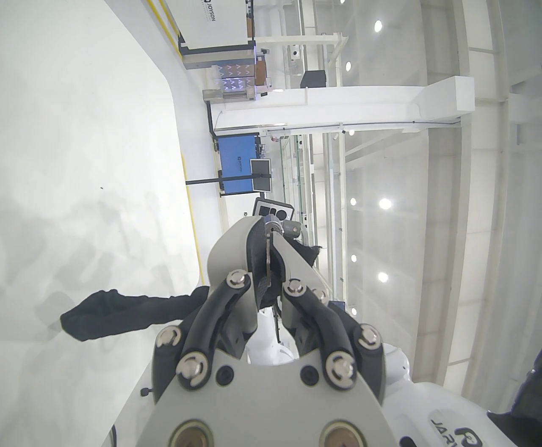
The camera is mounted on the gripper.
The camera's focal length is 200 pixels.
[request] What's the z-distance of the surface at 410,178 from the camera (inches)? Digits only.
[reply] 153.6
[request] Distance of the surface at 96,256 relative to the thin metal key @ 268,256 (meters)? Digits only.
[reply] 0.253
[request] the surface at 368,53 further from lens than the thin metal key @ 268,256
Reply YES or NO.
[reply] YES
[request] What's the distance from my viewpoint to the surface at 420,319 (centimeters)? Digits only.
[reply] 399.5
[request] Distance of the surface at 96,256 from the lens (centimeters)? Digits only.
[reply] 24.8
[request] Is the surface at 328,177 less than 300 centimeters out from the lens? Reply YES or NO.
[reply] NO
